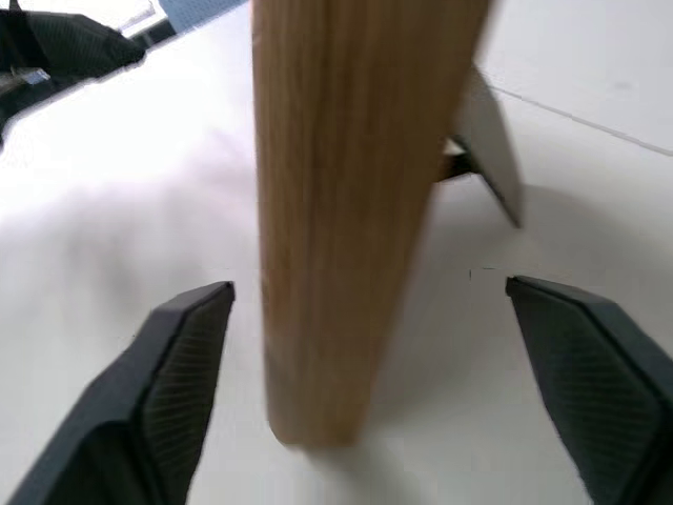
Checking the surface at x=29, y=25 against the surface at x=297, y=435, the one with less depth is the surface at x=297, y=435.
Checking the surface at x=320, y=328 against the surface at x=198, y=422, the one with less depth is the surface at x=198, y=422.
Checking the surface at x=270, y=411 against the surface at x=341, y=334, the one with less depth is the surface at x=341, y=334.
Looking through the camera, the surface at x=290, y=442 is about 11.9 cm away.
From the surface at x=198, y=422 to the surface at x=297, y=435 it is 5.2 cm.
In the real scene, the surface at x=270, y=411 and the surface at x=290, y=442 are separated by 1.1 cm, point to point.
